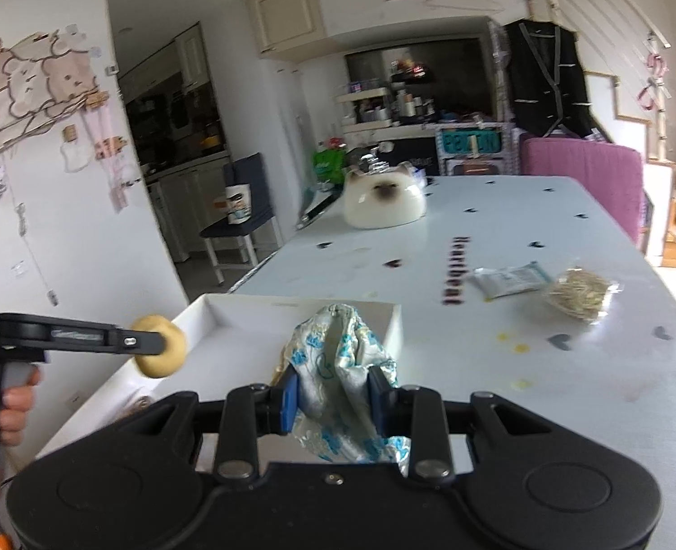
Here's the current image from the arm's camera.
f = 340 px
Give the pixel coordinates of a silver packet. Don't guess: give "absent" if it isn't shown.
Answer:
[510, 279]
Give a pixel on a pink chair, and its distance along the optical axis in metres. Don't guess: give "absent" if it isn't shown.
Answer:
[586, 167], 1.31 metres
